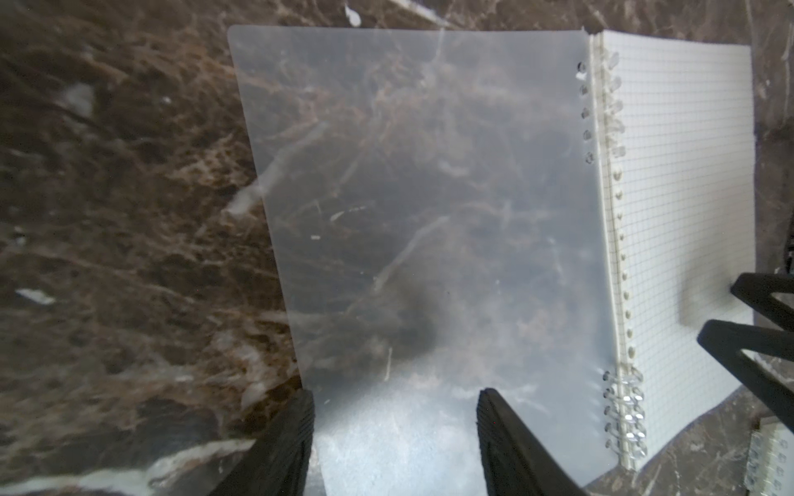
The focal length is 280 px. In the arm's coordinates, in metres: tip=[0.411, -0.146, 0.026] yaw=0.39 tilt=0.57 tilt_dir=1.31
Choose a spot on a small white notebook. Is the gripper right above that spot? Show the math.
Small white notebook: at (674, 152)
Spot straight below the gripper: (382, 385)
Error right in the picture ≈ 0.176 m
Error up in the picture ≈ 0.100 m
Picture right, in the arm's axes = (cos(yaw), sin(yaw)) = (cos(0.39), sin(0.39)) = (0.925, 0.380)
Picture up, in the arm's axes = (-sin(yaw), cos(yaw)) = (-0.380, 0.925)
Move = error right × picture right + error up × picture up = 0.176 × (0.925, 0.380) + 0.100 × (-0.380, 0.925) = (0.125, 0.159) m
New position = tip + move = (0.411, -0.146) + (0.125, 0.159) = (0.536, 0.013) m
Distance to move = √(0.125² + 0.159²) = 0.202 m
Lined up (within 0.02 m)? 0.202 ≥ 0.02, so no
